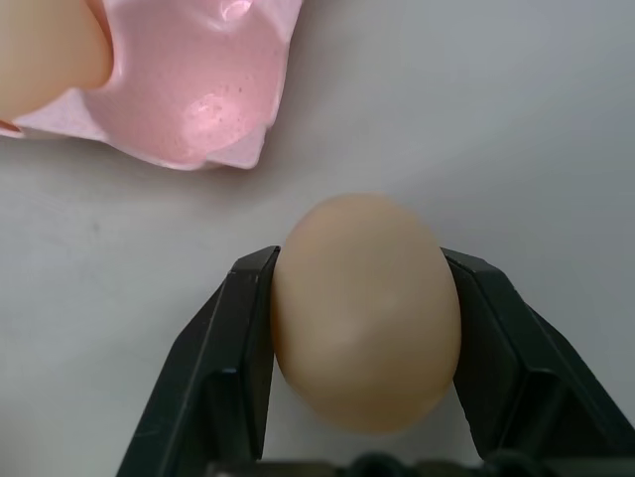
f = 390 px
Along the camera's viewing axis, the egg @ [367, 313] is 70 mm out.
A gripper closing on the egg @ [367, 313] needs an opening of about 37 mm.
